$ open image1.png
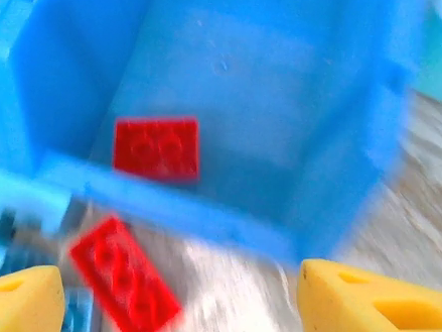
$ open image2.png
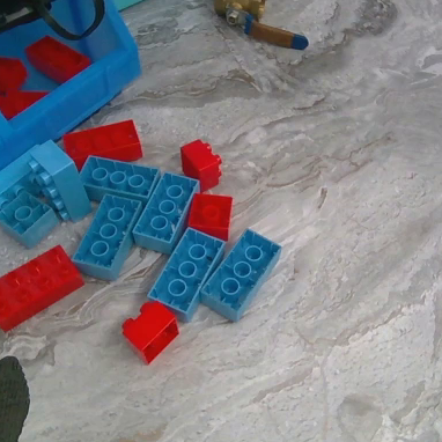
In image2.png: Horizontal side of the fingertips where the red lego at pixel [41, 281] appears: left
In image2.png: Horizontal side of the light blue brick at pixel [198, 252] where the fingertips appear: right
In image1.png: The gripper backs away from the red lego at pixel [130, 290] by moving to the right.
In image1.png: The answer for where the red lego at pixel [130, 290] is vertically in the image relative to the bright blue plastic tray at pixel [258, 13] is down.
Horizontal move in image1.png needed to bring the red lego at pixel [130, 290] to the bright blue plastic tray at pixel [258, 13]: right.
